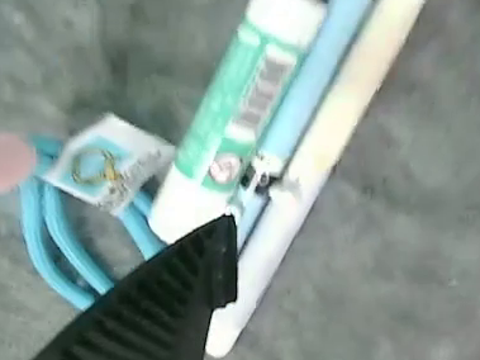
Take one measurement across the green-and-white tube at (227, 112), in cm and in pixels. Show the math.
True span ≈ 1.9 cm
Opposite edges: (203, 101), (263, 130)
Span in pixels = √((263 - 203)² + (130 - 101)²) = 67 px
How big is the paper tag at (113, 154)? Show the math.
True span ≈ 2.7 cm
Opposite edges: (90, 203), (129, 124)
Span in pixels = √((129 - 90)² + (203 - 124)²) = 88 px
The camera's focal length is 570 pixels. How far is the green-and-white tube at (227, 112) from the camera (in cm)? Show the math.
Distance = focal length × true span / span in pixels = 570 × 1.9 / 67 = 16.2 cm
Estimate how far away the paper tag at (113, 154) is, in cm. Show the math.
Distance = focal length × true span / span in pixels = 570 × 2.7 / 88 = 17.5 cm
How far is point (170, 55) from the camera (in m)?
0.170
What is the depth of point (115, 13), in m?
0.166
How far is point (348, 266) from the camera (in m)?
0.193
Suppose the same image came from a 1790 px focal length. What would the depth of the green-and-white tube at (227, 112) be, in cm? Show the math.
Distance = focal length × true span / span in pixels = 1790 × 1.9 / 67 = 50.8 cm
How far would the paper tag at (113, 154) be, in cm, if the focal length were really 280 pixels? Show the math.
Distance = focal length × true span / span in pixels = 280 × 2.7 / 88 = 8.6 cm
